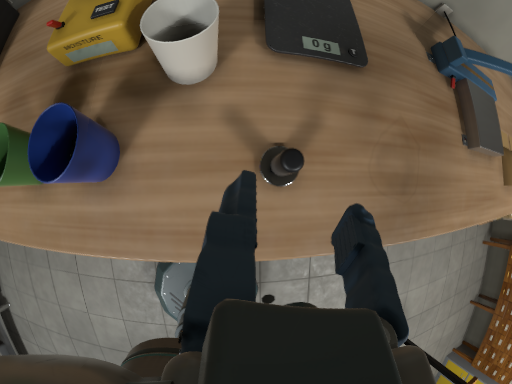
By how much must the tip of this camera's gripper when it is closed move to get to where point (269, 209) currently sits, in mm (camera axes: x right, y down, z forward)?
(20, 21, 126)

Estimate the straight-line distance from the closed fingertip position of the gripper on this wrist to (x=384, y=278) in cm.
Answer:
10.0

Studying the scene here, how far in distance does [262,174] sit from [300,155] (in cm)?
6.6

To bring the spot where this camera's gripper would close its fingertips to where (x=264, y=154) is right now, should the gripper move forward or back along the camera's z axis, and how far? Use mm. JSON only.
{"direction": "forward", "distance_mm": 117}

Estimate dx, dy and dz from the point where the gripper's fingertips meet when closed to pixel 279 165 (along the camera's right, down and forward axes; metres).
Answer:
(0.027, -0.028, 0.072)

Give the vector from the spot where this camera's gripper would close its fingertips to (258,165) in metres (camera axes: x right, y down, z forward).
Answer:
(0.006, -0.034, 0.124)

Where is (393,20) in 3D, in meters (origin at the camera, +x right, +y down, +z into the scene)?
(0.304, -0.380, 0.311)

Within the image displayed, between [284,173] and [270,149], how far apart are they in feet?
0.16

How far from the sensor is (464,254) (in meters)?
1.46

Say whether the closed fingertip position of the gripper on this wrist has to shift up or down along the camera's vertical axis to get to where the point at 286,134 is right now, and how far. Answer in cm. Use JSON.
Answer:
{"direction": "up", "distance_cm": 7.6}

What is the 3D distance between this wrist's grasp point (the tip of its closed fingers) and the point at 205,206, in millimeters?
131

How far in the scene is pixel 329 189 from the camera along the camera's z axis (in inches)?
11.32

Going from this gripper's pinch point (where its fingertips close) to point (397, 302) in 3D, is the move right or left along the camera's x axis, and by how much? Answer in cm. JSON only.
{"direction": "right", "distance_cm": 6.5}

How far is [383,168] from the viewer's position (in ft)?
0.98

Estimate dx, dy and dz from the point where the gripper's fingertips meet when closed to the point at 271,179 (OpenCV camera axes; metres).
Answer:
(0.022, -0.016, 0.118)

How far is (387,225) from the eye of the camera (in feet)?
0.99

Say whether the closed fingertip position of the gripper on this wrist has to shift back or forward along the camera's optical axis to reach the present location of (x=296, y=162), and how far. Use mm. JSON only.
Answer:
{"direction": "forward", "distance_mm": 63}

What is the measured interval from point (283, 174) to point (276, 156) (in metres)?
0.02

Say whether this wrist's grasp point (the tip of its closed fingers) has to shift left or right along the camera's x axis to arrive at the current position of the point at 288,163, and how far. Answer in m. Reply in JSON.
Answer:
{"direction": "right", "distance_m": 0.035}

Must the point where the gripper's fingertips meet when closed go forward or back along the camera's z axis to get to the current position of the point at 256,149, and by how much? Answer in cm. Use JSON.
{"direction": "forward", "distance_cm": 12.4}
